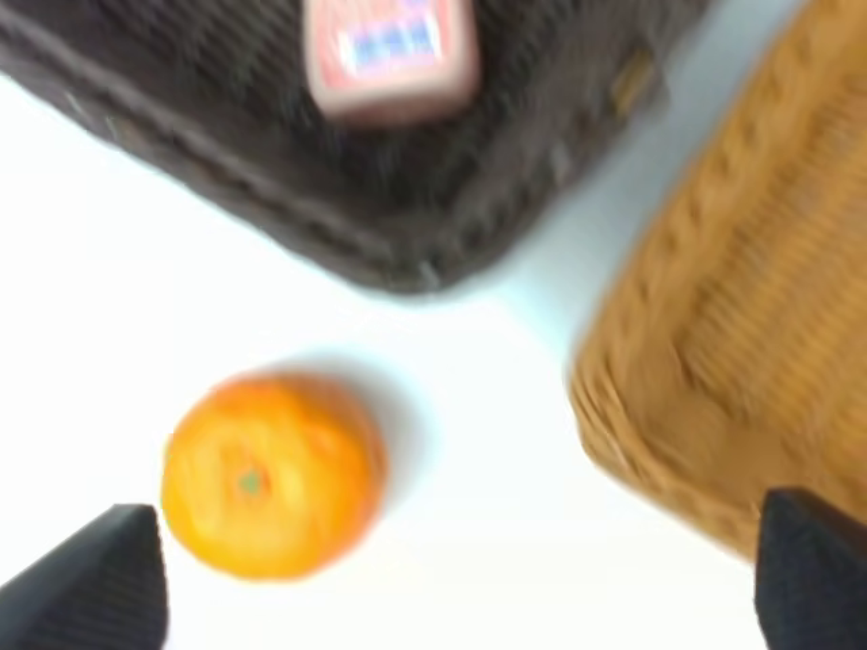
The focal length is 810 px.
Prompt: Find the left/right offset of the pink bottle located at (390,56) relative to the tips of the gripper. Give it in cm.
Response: 1.6 centimetres to the left.

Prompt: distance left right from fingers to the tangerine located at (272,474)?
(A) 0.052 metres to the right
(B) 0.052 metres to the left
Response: (B)

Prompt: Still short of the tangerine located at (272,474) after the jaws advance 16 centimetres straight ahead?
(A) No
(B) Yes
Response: (A)

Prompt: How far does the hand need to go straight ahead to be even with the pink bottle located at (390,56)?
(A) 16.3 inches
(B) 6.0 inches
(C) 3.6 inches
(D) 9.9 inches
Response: (B)

